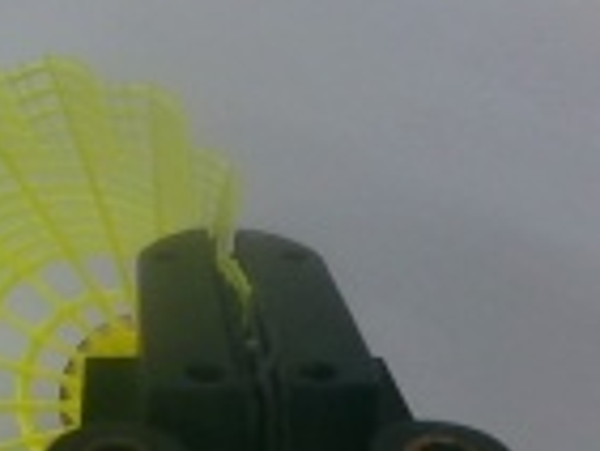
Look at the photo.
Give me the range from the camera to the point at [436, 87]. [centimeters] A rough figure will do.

I'd estimate 21 centimetres.

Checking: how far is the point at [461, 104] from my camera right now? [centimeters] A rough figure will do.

Roughly 20 centimetres.

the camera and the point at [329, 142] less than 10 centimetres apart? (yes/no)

No

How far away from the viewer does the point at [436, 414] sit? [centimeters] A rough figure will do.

The point at [436, 414] sits about 17 centimetres away.

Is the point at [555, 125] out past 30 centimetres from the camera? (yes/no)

No

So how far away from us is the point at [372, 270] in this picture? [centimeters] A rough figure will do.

Depth: 18 centimetres.

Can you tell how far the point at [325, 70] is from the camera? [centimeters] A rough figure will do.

Estimated at 21 centimetres.

